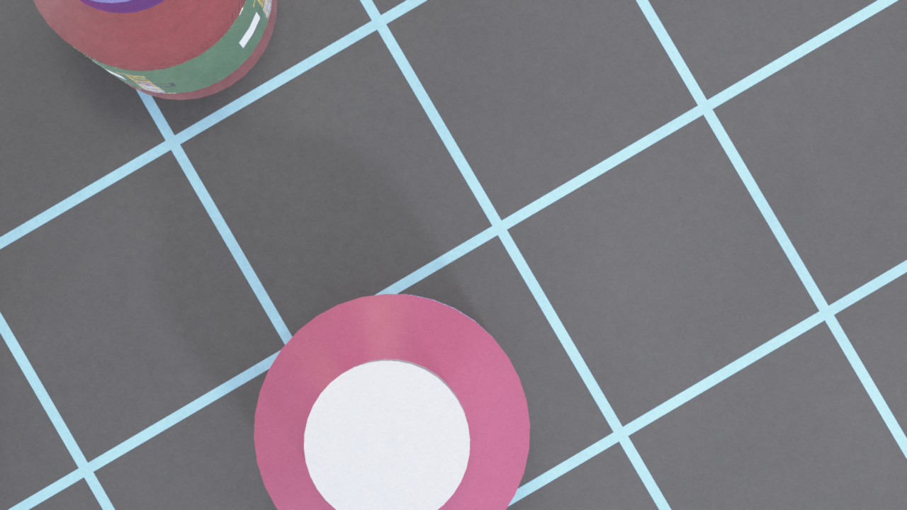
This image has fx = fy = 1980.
the bottle near (392, 412) observed depth ... 36 centimeters
distance from camera to the spot at (369, 116) ... 47 centimeters
the spot at (534, 432) distance from lens ... 47 centimeters
the spot at (562, 193) farther than the spot at (149, 47) by ... 7 centimeters
the spot at (467, 310) or the spot at (434, 373) farther away ... the spot at (467, 310)
sensor-to-spot at (724, 270) distance ... 47 centimeters
